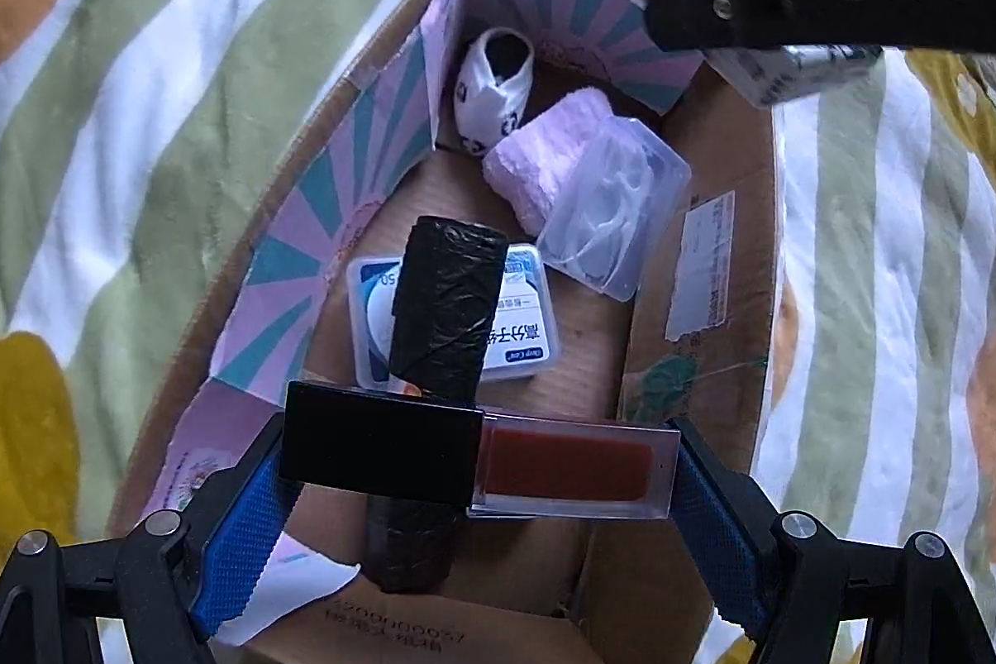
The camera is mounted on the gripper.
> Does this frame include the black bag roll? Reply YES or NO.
YES
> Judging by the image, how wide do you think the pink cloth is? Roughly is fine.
4cm
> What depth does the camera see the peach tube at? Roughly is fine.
There isn't a peach tube in this view.
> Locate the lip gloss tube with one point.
column 483, row 464
